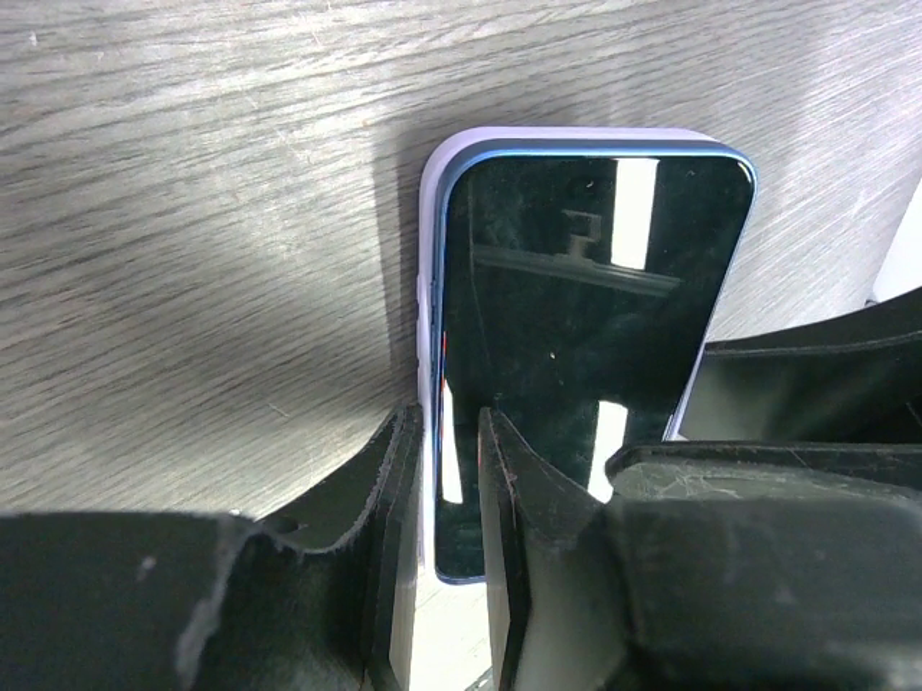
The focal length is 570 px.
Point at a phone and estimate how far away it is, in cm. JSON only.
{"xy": [578, 245], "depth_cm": 12.5}
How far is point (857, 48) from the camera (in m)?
0.24
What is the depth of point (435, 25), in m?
0.11
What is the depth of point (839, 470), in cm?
12.5
